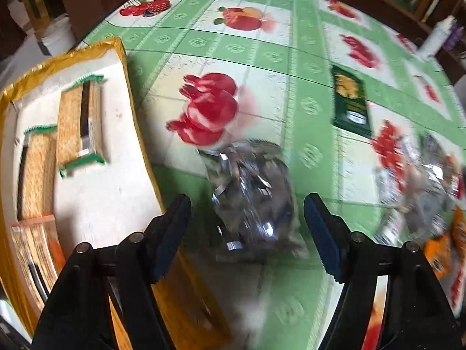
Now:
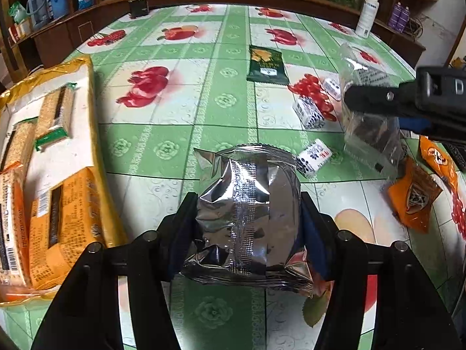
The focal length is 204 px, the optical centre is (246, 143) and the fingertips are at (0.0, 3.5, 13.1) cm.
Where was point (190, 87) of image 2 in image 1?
[268, 124]
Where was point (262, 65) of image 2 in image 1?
[350, 106]
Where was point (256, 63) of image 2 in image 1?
[343, 100]
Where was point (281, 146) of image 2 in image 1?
[360, 225]
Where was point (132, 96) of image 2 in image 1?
[189, 122]
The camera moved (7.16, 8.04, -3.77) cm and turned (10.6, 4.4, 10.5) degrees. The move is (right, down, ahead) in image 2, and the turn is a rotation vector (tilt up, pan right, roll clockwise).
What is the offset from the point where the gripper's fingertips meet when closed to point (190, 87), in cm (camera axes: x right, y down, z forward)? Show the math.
Match in image 1: (268, 124)
Lens distortion: small
With the camera's turn undone = (268, 124) rotated by (-10.6, -4.4, -10.5) degrees = (252, 159)
Disparity in y = 159 - 87 = 72 px
Pixels from centre = 159 - 143 = 16 px
Depth = (focal length * move down - pixels from centre * move ahead) / disparity = (204 * 8.04 - 16 * (-3.77)) / 72 = (1640.16 - (-60.32)) / 72 = 1700.48 / 72 = 23.6 cm
Right of the camera ≈ -6.9 cm
Down from the camera ≈ -6.8 cm
From the fingertips = (right, down, depth) - fingertips = (-6.9, -6.8, 23.6) - (0.0, 3.5, 13.1) = (-6.9, -10.3, 10.5) cm
Would closing now pinch that exact spot? no
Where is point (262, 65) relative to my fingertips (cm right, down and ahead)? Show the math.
Match in image 1: (350, 106)
Lens distortion: noticeable, but triangulation still works here
With the camera's turn undone = (350, 106) rotated by (-10.6, -4.4, -10.5) degrees = (324, 129)
Disparity in y = 129 - 65 = 64 px
Pixels from centre = 129 - 143 = -14 px
Depth = (focal length * move down - pixels from centre * move ahead) / disparity = (204 * 8.04 - (-14) * (-3.77)) / 64 = (1640.16 - 52.78) / 64 = 1587.38 / 64 = 24.8 cm
Right of the camera ≈ 2.0 cm
Down from the camera ≈ -10.0 cm
From the fingertips = (right, down, depth) - fingertips = (2.0, -10.0, 24.8) - (0.0, 3.5, 13.1) = (2.0, -13.5, 11.7) cm
Would closing now pinch that exact spot? no
